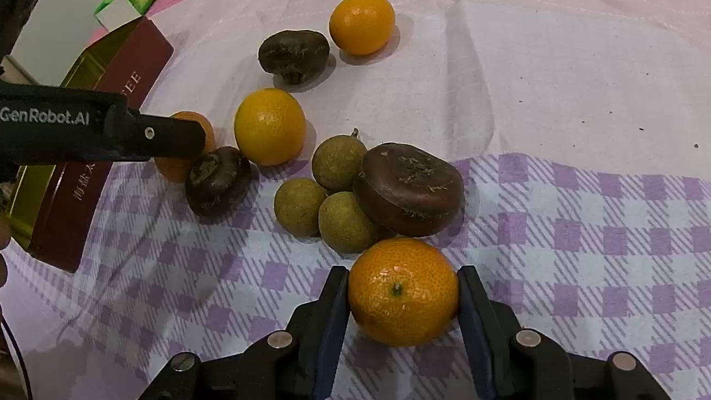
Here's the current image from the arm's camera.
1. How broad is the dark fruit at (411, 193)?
3.8cm.
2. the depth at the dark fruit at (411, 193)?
11.4cm.
